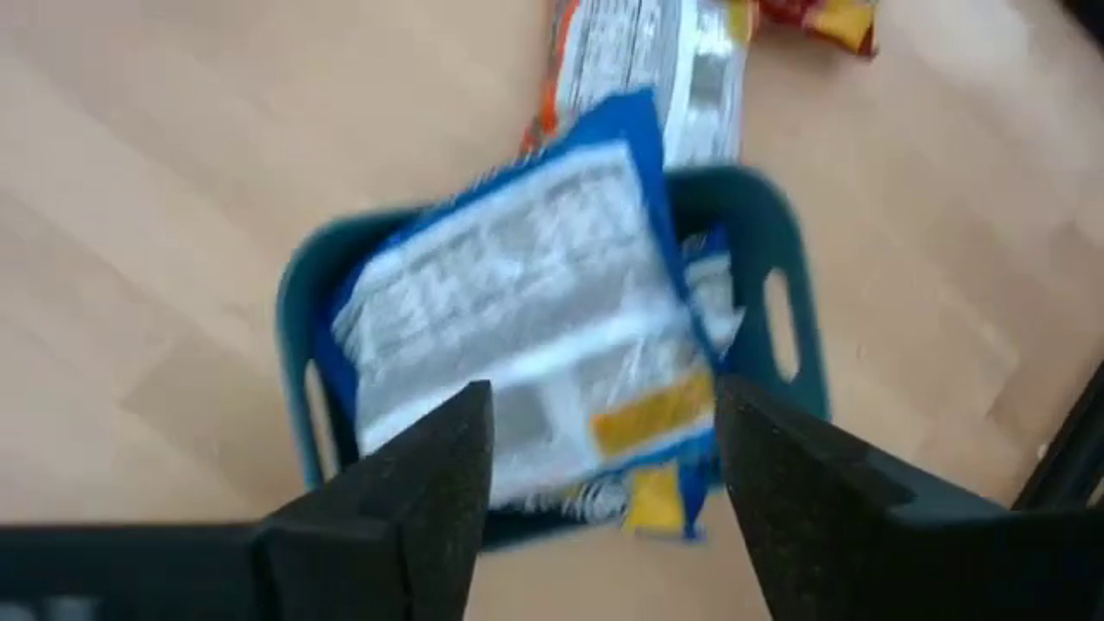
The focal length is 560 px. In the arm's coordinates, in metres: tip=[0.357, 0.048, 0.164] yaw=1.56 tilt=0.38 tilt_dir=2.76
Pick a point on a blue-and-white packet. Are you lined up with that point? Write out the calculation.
Blue-and-white packet: pixel (516, 311)
Where the gripper would land: (559, 373)
Gap right in the image ≈ -0.011 m
Gap up in the image ≈ 0.018 m
Image right, in the arm's axes = (cos(yaw), sin(yaw)) = (cos(1.56), sin(1.56)) = (0.011, 1.000)
Image up, in the arm's axes = (-sin(yaw), cos(yaw)) = (-1.000, 0.011)
Move = gap right × image right + gap up × image up = -0.011 × (0.011, 1.000) + 0.018 × (-1.000, 0.011) = (-0.018, -0.011) m
Target = tip + move = (0.357, 0.048) + (-0.018, -0.011) = (0.339, 0.037) m
Length of the move = √((-0.018)² + (-0.011)²) = 0.021 m
Lined up (within 0.02 m)? 0.021 ≥ 0.02, so no
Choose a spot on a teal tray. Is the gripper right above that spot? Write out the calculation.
Teal tray: pixel (297, 314)
Where the gripper would land: (559, 373)
Gap right in the image ≈ -0.086 m
Gap up in the image ≈ 0.017 m
Image right, in the arm's axes = (cos(yaw), sin(yaw)) = (cos(1.56), sin(1.56)) = (0.011, 1.000)
Image up, in the arm's axes = (-sin(yaw), cos(yaw)) = (-1.000, 0.011)
Move = gap right × image right + gap up × image up = -0.086 × (0.011, 1.000) + 0.017 × (-1.000, 0.011) = (-0.018, -0.086) m
Target = tip + move = (0.357, 0.048) + (-0.018, -0.086) = (0.339, -0.038) m
Length of the move = √((-0.018)² + (-0.086)²) = 0.088 m
Lined up (within 0.02 m)? 0.088 ≥ 0.02, so no
